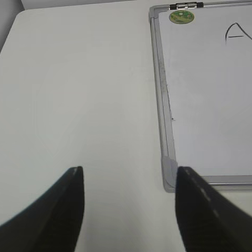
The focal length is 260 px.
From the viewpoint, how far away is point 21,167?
1.300 ft

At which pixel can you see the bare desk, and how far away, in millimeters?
[67,95], 475 millimeters

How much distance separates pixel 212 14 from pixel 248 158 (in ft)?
1.17

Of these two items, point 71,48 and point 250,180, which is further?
point 71,48

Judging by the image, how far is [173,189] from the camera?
1.168 ft

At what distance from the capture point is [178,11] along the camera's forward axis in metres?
0.59

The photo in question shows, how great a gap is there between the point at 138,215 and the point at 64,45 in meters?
0.40

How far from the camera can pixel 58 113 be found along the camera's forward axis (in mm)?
452

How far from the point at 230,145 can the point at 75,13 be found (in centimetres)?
47.9

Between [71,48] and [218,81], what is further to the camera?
[71,48]

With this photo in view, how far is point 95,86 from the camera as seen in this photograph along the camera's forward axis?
484 mm

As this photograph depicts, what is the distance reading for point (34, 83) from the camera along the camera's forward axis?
1.639 feet

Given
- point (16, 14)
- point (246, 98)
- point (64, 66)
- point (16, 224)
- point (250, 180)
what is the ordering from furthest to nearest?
1. point (16, 14)
2. point (64, 66)
3. point (246, 98)
4. point (250, 180)
5. point (16, 224)

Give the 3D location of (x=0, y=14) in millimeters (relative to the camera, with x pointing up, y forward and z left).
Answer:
(263, 597, 294)

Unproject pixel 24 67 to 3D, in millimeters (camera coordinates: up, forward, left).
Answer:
(121, 529, 209)

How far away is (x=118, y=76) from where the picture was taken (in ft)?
1.62

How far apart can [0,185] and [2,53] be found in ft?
1.04

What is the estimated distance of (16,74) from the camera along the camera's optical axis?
518mm
